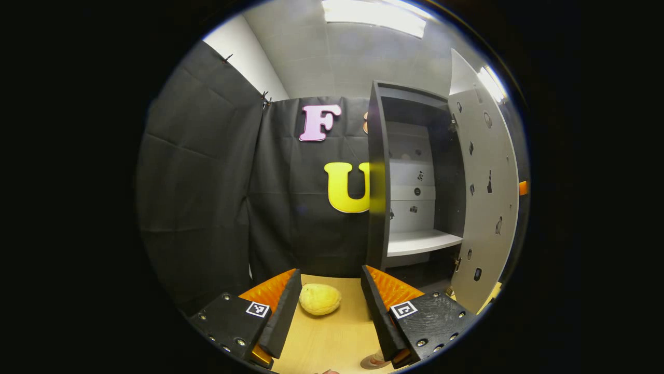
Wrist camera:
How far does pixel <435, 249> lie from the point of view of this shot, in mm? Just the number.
409
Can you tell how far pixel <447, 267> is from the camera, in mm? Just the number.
531
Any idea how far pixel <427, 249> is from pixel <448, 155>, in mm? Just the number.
494
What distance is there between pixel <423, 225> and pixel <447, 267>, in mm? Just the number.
285
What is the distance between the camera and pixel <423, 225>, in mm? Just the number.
719
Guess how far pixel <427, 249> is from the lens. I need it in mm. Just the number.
409
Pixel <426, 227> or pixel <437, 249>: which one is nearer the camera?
pixel <437, 249>
